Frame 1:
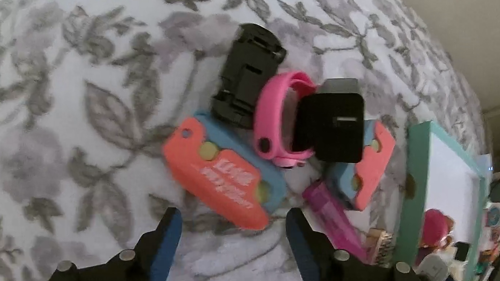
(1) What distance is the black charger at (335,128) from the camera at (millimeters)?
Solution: ~84 mm
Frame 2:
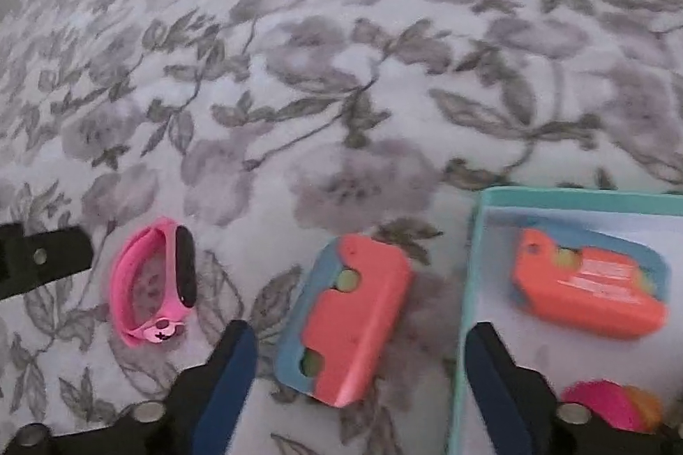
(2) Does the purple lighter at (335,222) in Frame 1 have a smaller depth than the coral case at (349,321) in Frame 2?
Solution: Yes
